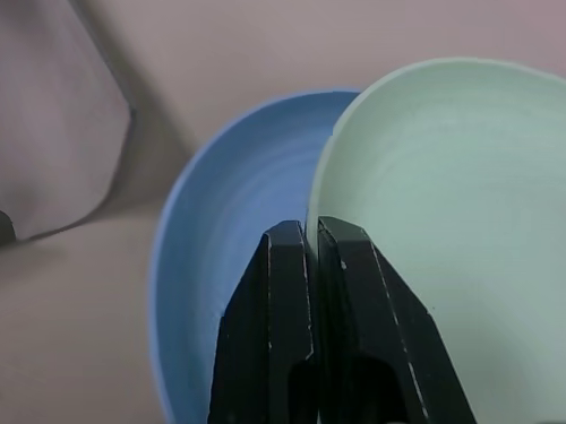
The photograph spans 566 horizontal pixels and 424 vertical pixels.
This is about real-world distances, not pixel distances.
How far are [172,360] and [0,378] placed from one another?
4.8 centimetres

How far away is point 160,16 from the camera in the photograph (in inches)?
8.26

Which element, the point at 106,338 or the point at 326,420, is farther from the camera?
the point at 106,338

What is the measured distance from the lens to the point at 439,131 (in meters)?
0.156

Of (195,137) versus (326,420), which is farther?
(195,137)

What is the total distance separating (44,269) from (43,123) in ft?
0.187

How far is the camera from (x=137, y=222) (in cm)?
15.5

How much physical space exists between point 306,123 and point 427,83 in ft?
0.171

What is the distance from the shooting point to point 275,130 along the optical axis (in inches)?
6.84

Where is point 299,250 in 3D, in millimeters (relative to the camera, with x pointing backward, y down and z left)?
(-80, 7, -3)

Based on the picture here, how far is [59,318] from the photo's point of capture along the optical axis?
13.2cm

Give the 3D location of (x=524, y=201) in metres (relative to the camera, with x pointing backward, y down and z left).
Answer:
(-0.159, -0.004, -0.084)

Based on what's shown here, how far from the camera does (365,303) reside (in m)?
0.071

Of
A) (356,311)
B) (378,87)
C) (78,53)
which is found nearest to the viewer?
(356,311)

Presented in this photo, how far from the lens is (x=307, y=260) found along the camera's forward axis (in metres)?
0.081

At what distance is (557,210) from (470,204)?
0.037 m

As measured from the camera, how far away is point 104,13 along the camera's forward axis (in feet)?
0.646

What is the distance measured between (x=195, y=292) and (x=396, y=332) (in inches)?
3.35

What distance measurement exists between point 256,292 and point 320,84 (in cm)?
17.9

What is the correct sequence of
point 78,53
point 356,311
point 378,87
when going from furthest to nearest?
point 78,53, point 378,87, point 356,311

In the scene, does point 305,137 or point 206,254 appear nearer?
point 206,254

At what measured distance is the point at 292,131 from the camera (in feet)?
0.589

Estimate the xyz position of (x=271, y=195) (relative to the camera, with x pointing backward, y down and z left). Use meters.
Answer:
(-0.170, -0.007, 0.005)
